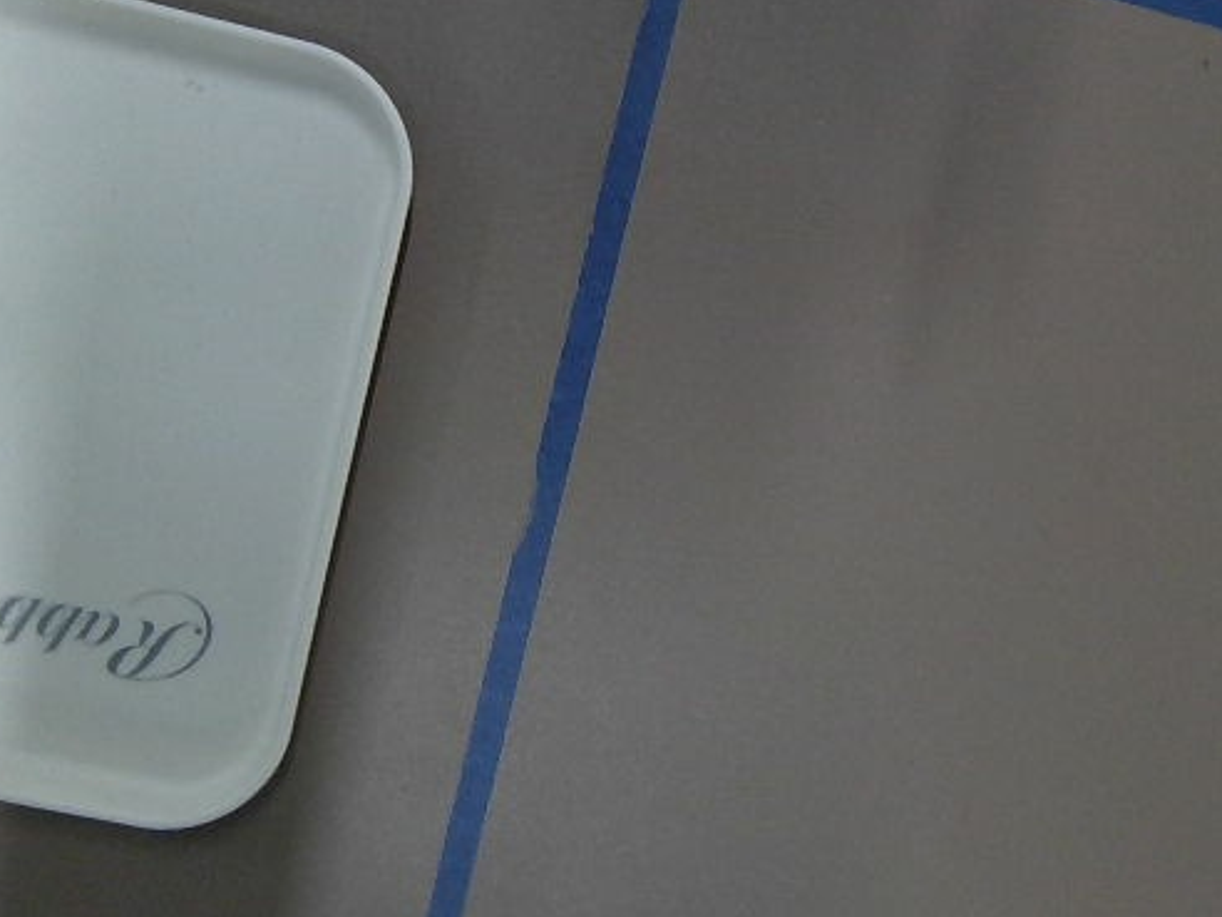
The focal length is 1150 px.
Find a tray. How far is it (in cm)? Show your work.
Location: (108, 359)
Endpoints: (10, 800), (158, 7)
Apparent span = sqrt((158 - 10)^2 + (800 - 7)^2) = 807 px
Real span: about 23.0 cm
Distance from the camera = focal length * real span / apparent span = 1150 * 23.0 / 807 = 32.8 cm
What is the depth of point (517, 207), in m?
0.334
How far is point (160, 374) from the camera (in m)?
0.325
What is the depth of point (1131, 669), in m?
0.361
